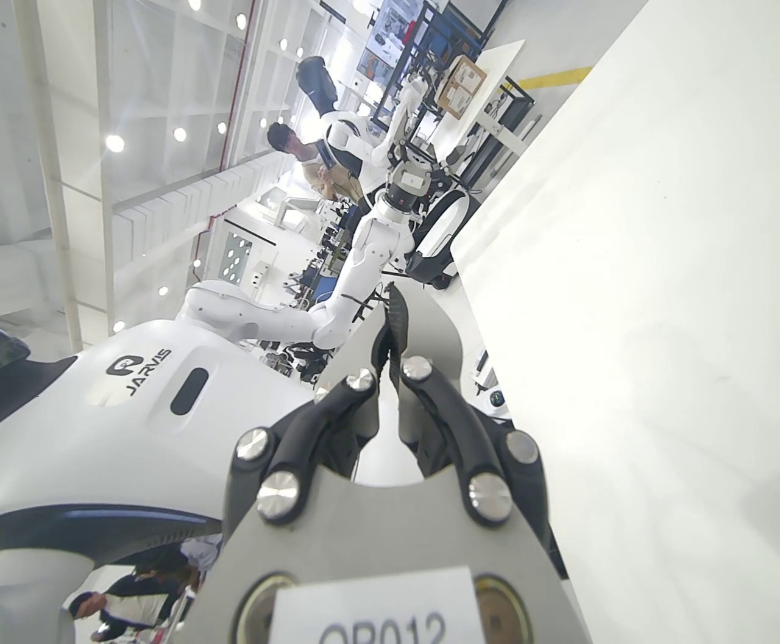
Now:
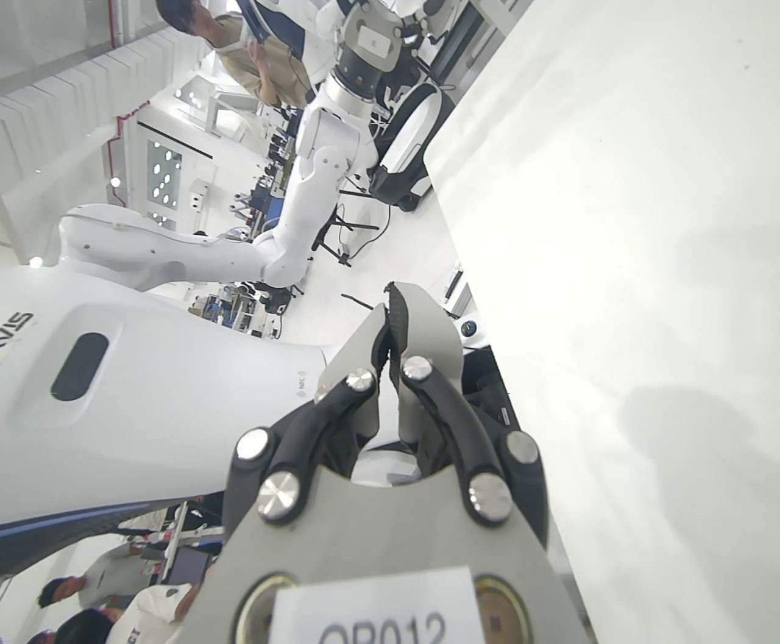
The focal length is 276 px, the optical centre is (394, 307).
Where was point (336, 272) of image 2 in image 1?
hidden
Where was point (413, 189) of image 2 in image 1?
[445, 270]
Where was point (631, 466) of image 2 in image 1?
[621, 497]
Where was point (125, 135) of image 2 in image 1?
[213, 228]
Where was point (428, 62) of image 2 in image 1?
[458, 174]
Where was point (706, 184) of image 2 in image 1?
[652, 271]
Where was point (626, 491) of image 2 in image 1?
[620, 521]
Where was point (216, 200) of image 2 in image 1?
[272, 278]
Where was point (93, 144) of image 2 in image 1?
[188, 236]
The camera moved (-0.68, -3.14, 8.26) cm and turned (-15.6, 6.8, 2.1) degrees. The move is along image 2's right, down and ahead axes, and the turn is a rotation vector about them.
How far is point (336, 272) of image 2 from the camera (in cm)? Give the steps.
In image 1: hidden, so can't triangulate
Estimated depth ≈ 313.5 cm
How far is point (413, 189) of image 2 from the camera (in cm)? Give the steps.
In image 1: (445, 270)
Lens distortion: small
Without the rotation = (445, 270) rotated by (15.6, -6.8, -2.1) degrees = (411, 188)
Parallax in x = 411 − 413 = -2 px, too small to triangulate
Estimated depth ≈ 186.9 cm
